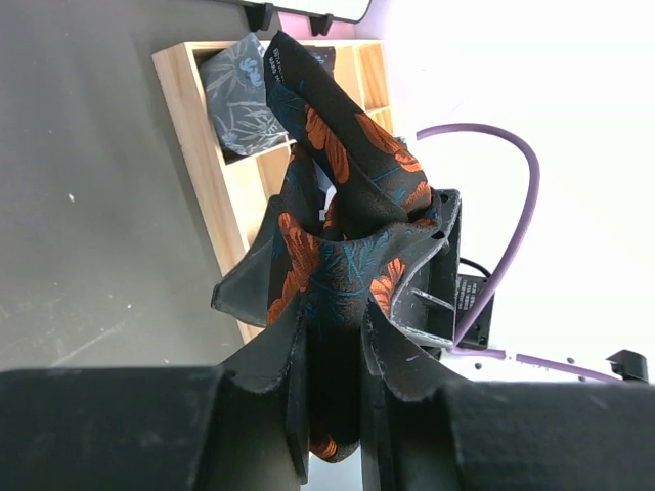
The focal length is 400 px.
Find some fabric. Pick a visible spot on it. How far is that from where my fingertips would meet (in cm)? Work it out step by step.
Where the fingertips would meet: pixel (335, 297), depth ≈ 14.9 cm
Fabric: pixel (344, 263), depth ≈ 11.4 cm
Forward = object depth - fingertip depth = 11.4 - 14.9 = -3.5 cm
Right of the fingertips ≈ 0.2 cm
Down from the fingertips ≈ -1.4 cm
Straight-line distance = √(forward² + right² + down²) = √((-3.5)² + 0.2² + (-1.4)²) = 3.8 cm
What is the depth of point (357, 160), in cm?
12.9
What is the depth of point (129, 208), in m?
0.362
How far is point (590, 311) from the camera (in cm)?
69.2
